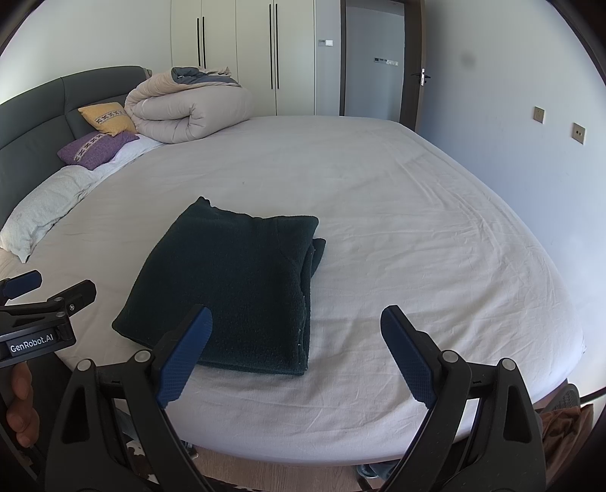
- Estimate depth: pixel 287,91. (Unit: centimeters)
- about 220.4 cm
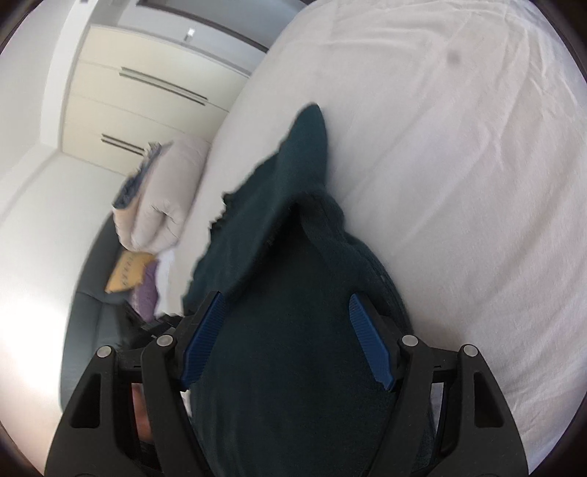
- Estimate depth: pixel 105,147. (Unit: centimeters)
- about 218.6 cm
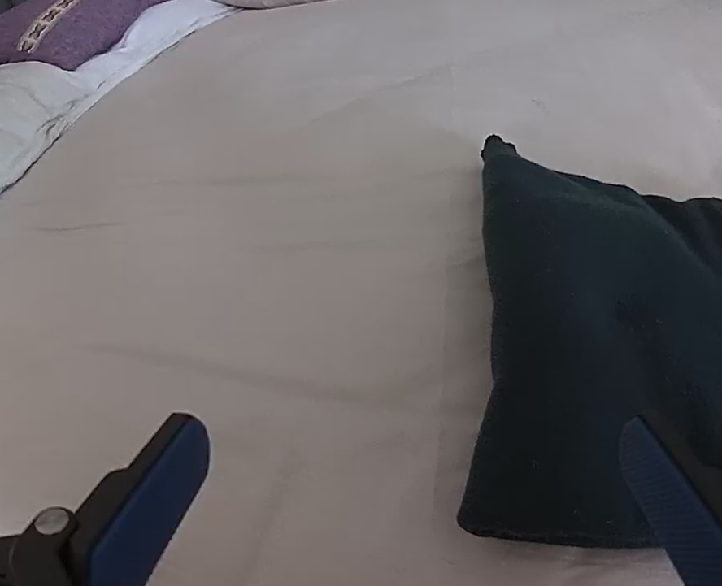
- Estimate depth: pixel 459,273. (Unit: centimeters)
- about 36.7 cm
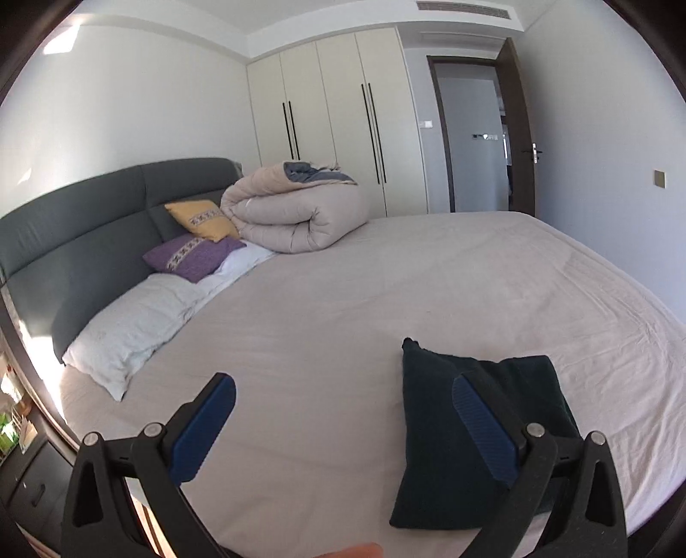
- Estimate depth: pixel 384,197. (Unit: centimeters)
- about 269.4 cm
